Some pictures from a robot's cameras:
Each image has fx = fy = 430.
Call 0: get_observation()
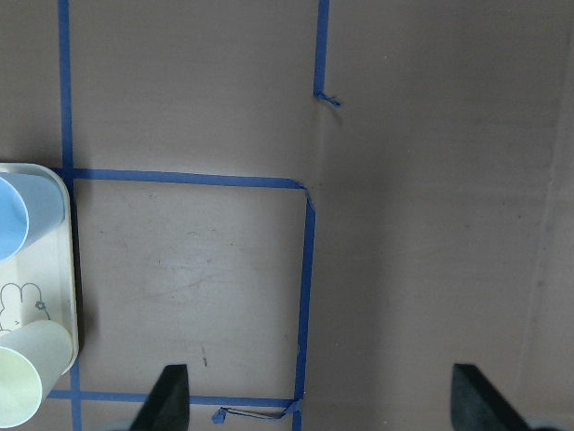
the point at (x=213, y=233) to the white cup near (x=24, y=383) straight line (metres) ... 0.243
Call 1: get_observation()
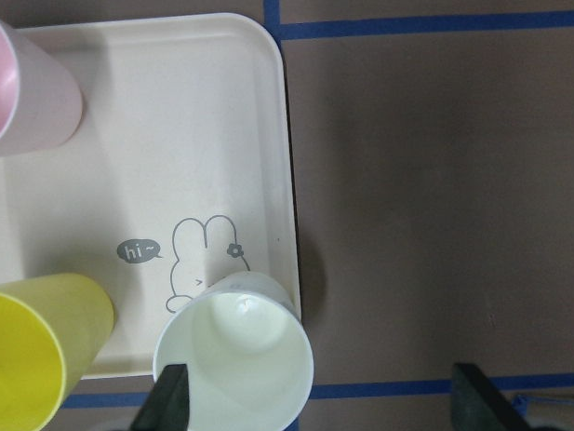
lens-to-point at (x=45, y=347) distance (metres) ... 0.269
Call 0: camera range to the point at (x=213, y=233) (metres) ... 0.438
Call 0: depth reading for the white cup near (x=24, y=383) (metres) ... 0.434
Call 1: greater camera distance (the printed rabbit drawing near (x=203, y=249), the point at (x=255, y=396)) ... printed rabbit drawing near (x=203, y=249)
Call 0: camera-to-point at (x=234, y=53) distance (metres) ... 0.408
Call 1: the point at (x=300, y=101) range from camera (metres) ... 0.277
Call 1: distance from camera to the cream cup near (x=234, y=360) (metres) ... 0.281
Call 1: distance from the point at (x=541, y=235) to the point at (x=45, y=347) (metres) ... 0.328
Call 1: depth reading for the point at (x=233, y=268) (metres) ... 0.288
